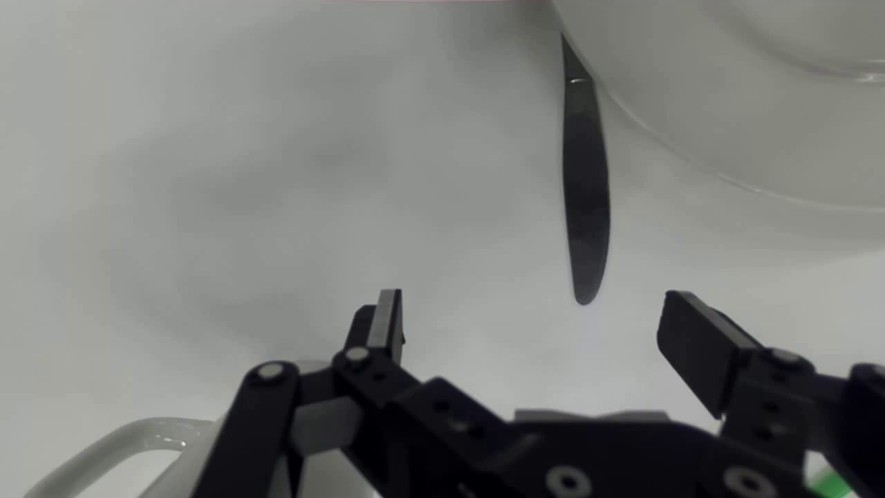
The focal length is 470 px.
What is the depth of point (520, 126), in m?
0.180
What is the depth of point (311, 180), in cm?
19.2
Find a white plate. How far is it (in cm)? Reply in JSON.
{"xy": [774, 124], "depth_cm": 15.5}
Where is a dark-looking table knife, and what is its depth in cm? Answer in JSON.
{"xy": [586, 187], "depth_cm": 18.5}
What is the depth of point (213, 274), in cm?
21.0
